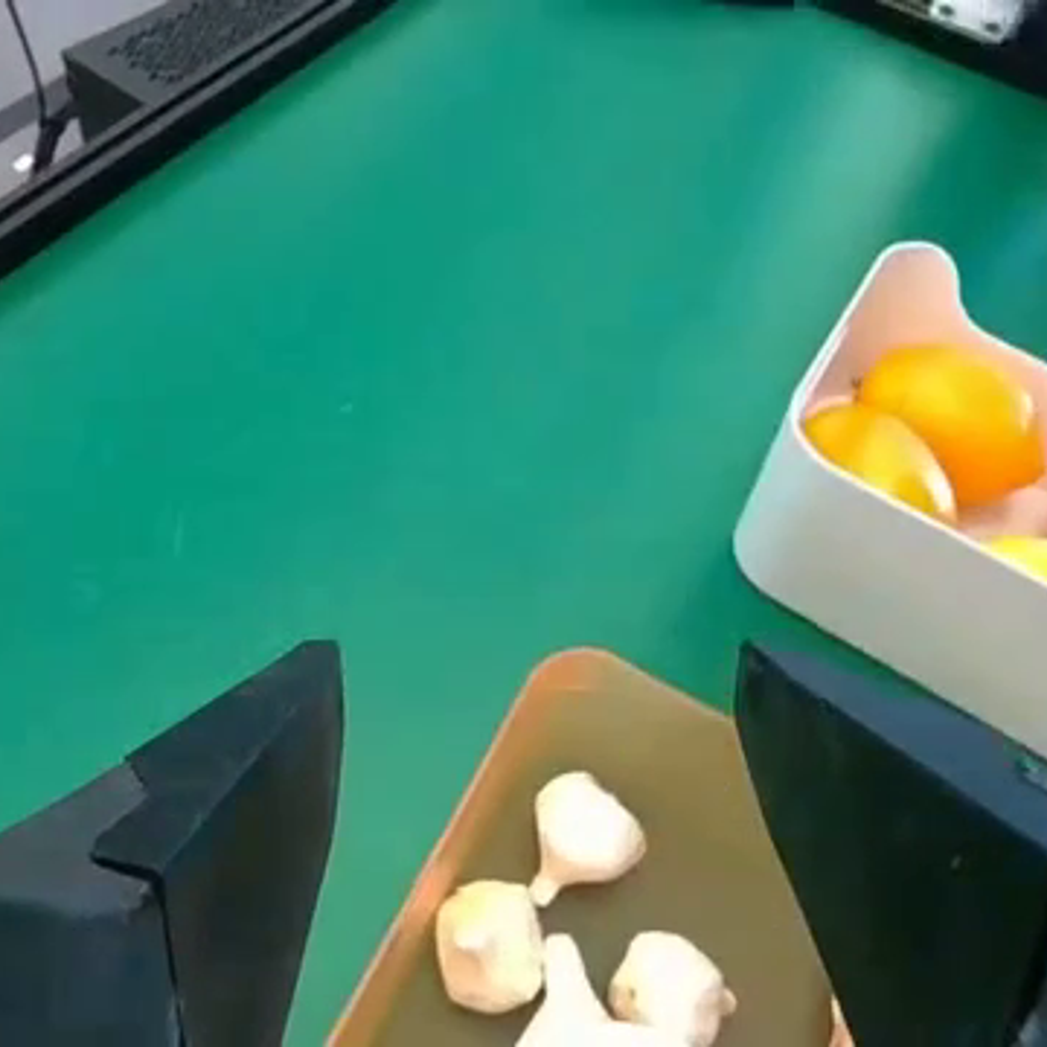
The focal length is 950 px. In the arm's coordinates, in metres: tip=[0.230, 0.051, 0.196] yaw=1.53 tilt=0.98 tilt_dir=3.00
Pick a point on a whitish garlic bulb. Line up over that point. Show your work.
Whitish garlic bulb: pixel (487, 929)
Spot straight below the gripper: (389, 1002)
Offset right in the image: about 0.025 m
Offset up in the image: about 0.016 m
Image right, in the arm's axes = (cos(yaw), sin(yaw)) = (cos(1.53), sin(1.53)) = (0.041, 0.999)
Image up, in the arm's axes = (-sin(yaw), cos(yaw)) = (-0.999, 0.041)
Move = offset right * image right + offset up * image up = 0.025 * (0.041, 0.999) + 0.016 * (-0.999, 0.041) = (-0.015, 0.026) m
Target = tip + move = (0.230, 0.051) + (-0.015, 0.026) = (0.215, 0.077) m
Distance to move = sqrt((-0.015)^2 + 0.026^2) = 0.030 m
Lined up before the move (within 0.02 m)? 0.030 >= 0.02, so no
